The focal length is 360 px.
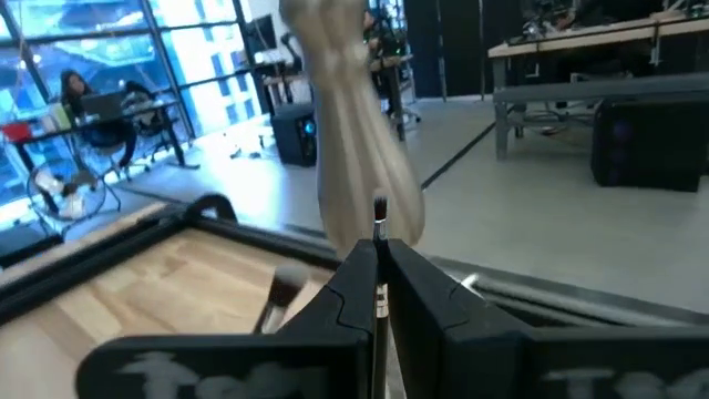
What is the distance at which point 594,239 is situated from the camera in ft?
5.55

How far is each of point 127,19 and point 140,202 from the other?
95.21 inches

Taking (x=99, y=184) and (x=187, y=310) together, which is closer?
(x=187, y=310)

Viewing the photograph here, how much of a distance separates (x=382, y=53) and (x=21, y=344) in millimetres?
3402

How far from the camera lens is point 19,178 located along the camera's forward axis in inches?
132.85

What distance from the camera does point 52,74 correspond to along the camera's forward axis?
3699 mm

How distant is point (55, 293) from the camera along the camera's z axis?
1.436 ft

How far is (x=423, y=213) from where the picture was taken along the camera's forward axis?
201 mm

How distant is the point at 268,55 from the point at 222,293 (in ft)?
11.94

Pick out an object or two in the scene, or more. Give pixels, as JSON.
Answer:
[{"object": "pale band", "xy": [380, 294]}]

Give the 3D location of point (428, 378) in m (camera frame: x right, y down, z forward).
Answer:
(0.014, 0.035, 0.068)

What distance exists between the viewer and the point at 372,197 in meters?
0.18

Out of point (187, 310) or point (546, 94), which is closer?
point (187, 310)

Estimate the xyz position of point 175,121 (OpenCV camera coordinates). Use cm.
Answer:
(-213.9, -90.3, 433.2)

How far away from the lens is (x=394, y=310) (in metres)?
0.09

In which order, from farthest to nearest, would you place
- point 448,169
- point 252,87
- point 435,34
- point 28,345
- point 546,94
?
1. point 252,87
2. point 435,34
3. point 448,169
4. point 546,94
5. point 28,345

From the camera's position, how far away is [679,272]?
56.12 inches

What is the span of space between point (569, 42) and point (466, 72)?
231.7 centimetres
